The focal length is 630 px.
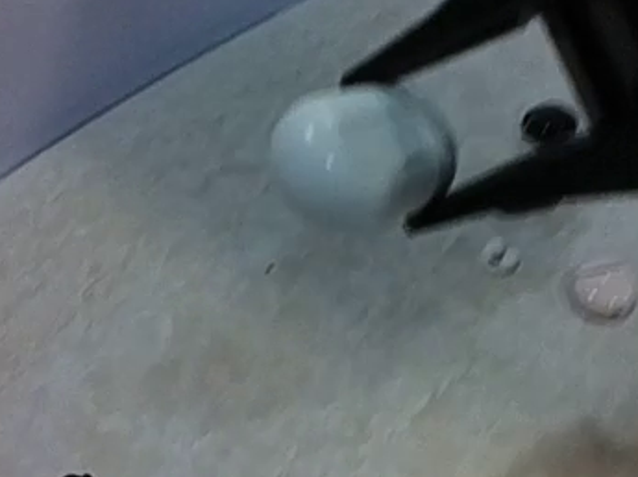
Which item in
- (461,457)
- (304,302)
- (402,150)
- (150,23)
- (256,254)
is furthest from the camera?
(150,23)

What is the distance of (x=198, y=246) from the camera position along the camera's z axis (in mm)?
513

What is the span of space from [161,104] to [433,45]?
56.5 cm

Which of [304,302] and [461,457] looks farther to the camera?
[304,302]

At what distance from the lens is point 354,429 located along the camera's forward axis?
0.383m

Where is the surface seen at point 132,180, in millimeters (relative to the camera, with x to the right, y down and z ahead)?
(-180, -54, 586)

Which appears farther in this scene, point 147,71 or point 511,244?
point 147,71

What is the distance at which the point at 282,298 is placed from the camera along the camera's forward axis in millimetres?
467

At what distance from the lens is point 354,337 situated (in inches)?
17.13

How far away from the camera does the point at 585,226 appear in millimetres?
489

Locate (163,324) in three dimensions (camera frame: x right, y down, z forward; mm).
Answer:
(-115, 64, 457)

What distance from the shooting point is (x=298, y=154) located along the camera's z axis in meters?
0.154

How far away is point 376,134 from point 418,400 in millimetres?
276

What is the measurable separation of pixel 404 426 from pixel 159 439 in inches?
6.18

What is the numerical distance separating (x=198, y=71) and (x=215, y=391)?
1.451ft

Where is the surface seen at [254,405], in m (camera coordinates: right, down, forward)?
(-0.043, 0.110, 0.403)

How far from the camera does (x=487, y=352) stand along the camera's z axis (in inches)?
16.28

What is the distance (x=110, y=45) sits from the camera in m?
0.674

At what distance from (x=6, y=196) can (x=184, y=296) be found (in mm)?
254

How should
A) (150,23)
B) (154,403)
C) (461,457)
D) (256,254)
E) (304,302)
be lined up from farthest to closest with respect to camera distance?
(150,23)
(256,254)
(304,302)
(154,403)
(461,457)

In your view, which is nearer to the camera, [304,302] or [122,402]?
[122,402]

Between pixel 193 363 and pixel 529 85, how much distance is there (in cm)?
45.9

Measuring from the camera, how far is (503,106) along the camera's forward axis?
0.621 meters
